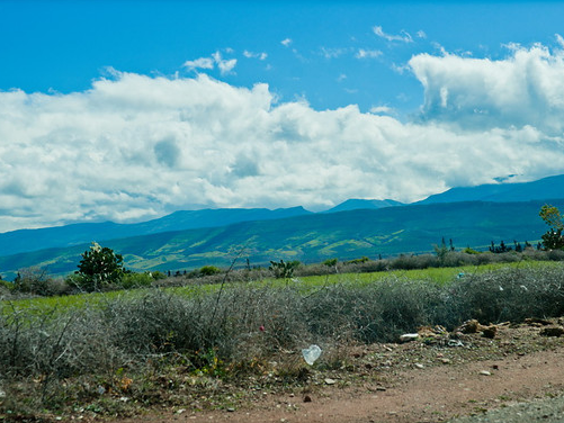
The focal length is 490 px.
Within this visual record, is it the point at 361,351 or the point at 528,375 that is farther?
the point at 361,351

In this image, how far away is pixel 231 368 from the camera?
7.13 m

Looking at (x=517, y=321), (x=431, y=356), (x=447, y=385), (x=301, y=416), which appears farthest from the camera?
(x=517, y=321)

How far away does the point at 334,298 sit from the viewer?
36.4 feet

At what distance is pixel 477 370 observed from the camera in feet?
25.0

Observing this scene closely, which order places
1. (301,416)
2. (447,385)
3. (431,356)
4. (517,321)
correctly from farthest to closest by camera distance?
(517,321) > (431,356) > (447,385) > (301,416)

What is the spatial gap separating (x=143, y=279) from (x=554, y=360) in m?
14.8

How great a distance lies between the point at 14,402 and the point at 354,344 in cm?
582

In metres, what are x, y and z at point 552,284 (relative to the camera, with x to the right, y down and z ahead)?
(7.26, 1.95, 13.10)

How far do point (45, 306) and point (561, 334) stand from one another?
957 centimetres

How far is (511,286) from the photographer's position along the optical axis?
13.3 metres

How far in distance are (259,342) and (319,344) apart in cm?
103

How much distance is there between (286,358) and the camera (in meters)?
7.90

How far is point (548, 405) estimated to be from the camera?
5.59 meters

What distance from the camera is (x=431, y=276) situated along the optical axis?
677 inches

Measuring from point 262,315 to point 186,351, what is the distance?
162 cm

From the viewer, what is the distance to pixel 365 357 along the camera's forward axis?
828 centimetres

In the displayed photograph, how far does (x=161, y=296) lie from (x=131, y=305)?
1.70 feet

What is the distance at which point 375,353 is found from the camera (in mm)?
8519

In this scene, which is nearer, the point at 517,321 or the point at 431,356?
the point at 431,356

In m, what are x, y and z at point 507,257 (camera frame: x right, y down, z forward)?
(14.63, 2.97, 31.72)

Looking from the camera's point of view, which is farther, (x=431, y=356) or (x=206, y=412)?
(x=431, y=356)

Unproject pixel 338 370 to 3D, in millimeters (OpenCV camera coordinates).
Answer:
(867, 2453, 7548)
